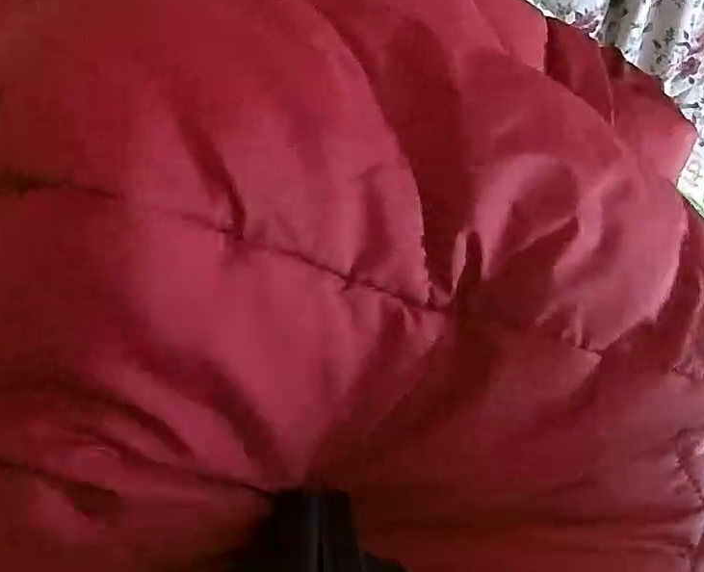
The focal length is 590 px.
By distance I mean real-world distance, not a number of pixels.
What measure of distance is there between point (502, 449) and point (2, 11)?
14.3 centimetres

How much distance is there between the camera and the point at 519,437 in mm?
115

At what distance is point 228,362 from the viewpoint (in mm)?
88

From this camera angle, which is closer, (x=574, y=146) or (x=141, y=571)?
(x=141, y=571)

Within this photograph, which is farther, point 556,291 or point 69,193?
point 556,291

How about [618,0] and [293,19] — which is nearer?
[293,19]

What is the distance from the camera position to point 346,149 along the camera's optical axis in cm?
10.2

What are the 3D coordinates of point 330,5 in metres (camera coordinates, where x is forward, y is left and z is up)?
(0.118, 0.004, 0.061)

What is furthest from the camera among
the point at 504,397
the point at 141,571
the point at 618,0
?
the point at 618,0

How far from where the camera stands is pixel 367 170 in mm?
104

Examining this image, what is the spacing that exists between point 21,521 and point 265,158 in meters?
0.07

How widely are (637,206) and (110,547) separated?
13.5 centimetres

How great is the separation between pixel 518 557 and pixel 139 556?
8.7 centimetres

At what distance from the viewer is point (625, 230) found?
0.13 m

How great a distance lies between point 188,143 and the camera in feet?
0.29

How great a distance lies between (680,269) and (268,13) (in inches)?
4.63

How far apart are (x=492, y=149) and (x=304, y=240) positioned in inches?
1.80

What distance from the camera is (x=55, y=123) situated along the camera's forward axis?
0.274 ft

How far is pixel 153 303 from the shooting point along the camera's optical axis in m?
0.08

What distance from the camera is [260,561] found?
3.49 inches

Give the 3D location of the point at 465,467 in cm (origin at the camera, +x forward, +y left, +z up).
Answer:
(11.4, -2.3, -3.6)

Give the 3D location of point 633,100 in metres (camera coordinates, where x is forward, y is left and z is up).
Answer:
(0.303, -0.162, 0.110)

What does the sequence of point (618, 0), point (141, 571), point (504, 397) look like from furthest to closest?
1. point (618, 0)
2. point (504, 397)
3. point (141, 571)
